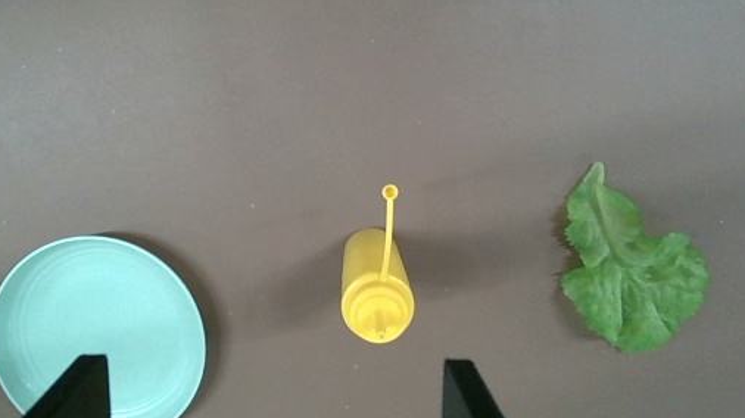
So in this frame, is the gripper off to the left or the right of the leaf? left
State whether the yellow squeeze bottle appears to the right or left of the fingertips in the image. right
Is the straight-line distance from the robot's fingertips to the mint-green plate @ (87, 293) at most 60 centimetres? Yep.
